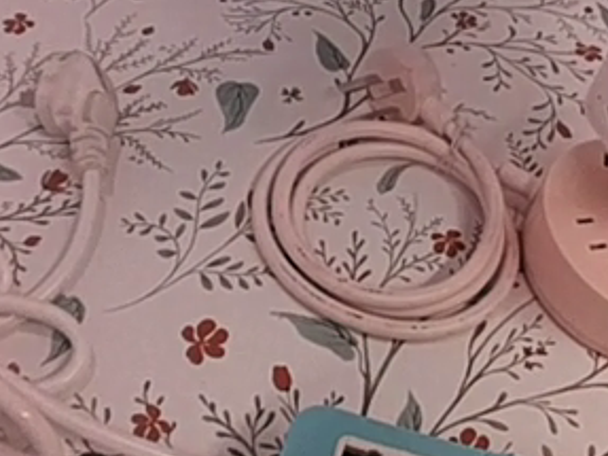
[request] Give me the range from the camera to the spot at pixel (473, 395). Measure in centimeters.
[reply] About 24.3 centimeters from the camera.
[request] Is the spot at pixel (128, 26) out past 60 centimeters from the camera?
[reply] no
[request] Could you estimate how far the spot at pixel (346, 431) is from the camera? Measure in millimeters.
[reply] 199 millimeters.
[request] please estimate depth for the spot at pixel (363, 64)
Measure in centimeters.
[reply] That's 35.0 centimeters.
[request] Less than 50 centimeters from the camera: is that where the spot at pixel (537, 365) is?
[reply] yes
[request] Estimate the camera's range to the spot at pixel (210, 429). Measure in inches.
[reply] The camera is 8.9 inches from the spot at pixel (210, 429).
